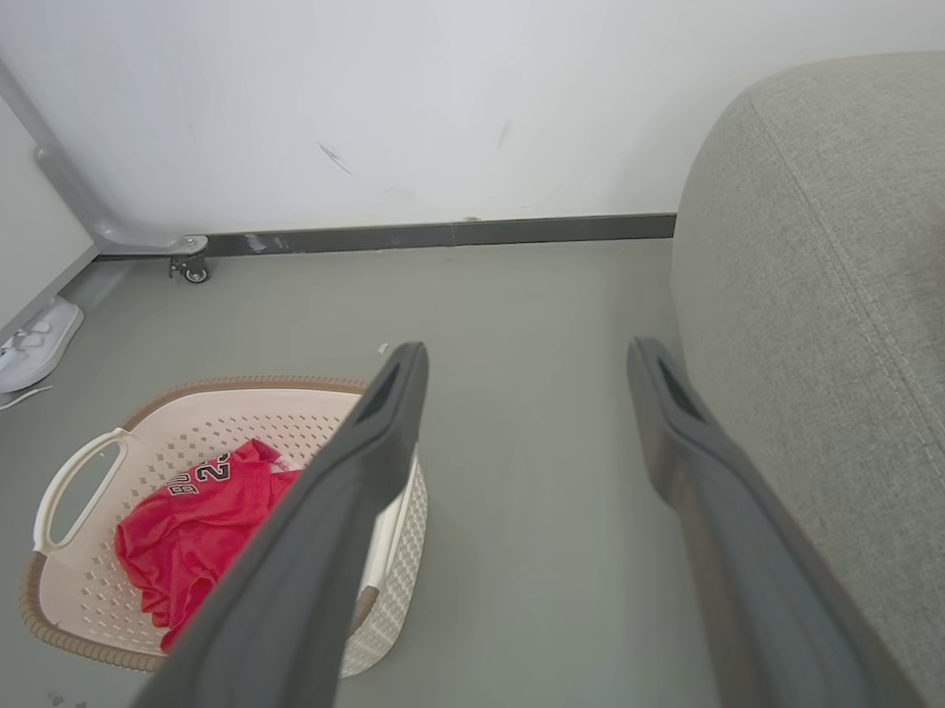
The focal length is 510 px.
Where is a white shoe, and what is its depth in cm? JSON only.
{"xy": [30, 354], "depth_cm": 71.8}
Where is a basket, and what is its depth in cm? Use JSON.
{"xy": [79, 602], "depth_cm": 38.1}
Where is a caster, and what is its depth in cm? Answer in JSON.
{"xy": [184, 265], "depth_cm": 81.8}
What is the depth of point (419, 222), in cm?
79.8
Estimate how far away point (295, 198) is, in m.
0.79
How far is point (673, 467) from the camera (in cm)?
8.1
